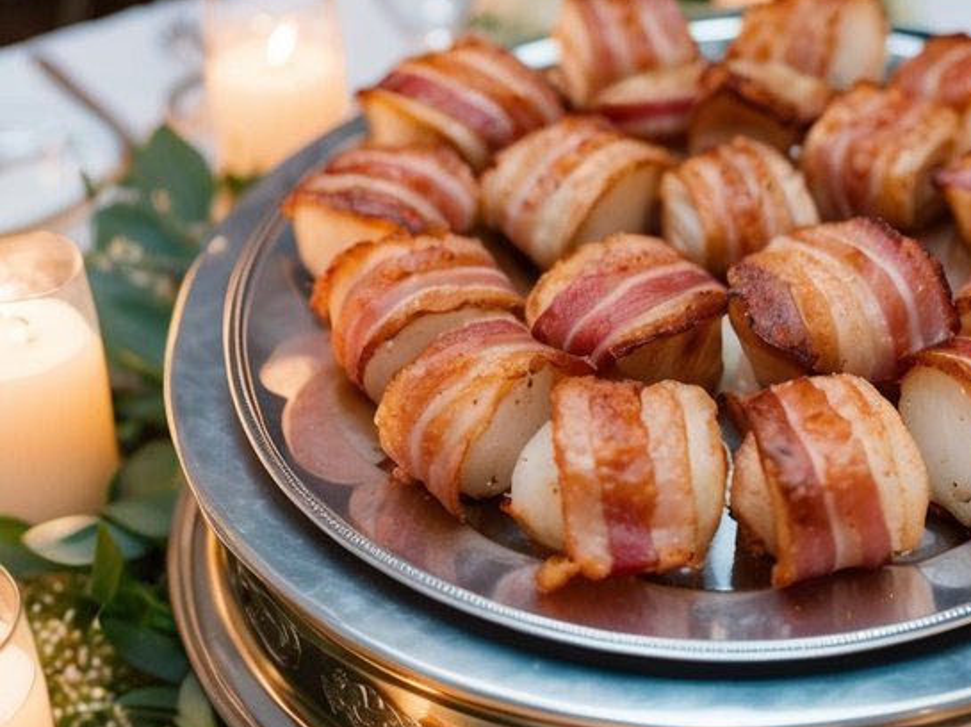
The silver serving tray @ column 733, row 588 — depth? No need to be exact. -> 90 cm
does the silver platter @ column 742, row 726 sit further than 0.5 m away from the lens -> yes
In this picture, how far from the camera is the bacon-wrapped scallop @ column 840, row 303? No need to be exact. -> 95 cm
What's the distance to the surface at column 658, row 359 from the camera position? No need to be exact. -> 95 cm
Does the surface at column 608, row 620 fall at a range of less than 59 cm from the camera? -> no
